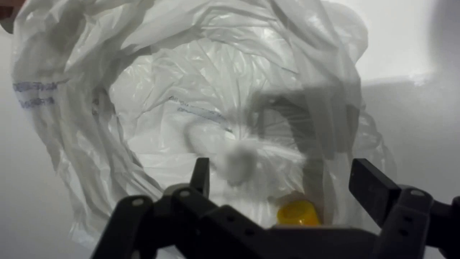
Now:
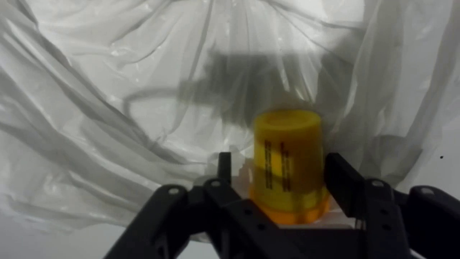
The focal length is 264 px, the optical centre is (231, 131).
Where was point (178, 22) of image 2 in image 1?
[219, 156]
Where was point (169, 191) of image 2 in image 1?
on the gripper
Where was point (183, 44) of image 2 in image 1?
[221, 167]
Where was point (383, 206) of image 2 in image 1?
on the gripper
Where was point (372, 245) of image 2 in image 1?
on the gripper
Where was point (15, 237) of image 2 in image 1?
out of view
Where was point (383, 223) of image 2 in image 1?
on the gripper
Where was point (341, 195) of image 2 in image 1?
on the gripper
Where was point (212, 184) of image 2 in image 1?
on the gripper
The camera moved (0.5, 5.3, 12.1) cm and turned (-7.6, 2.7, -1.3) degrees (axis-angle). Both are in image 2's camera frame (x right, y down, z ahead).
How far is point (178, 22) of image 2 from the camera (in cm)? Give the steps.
Match in image 1: (219, 156)
Lens distortion: small
Without the rotation = (219, 156) rotated by (7.6, -2.7, 1.3) degrees = (206, 121)
Parallax in y = 121 - 22 = 99 px
Pixels from centre = 121 - 131 = -10 px
Depth = (focal length * move down - pixels from centre * move ahead) / parallax = (264 * 5.3 - (-10) * 12.1) / 99 = (1399.2 - (-121)) / 99 = 1520.2 / 99 = 15.4 cm
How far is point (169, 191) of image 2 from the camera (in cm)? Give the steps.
Match in image 1: it moves with the camera, so can't triangulate
Estimated depth ~ 11.3 cm
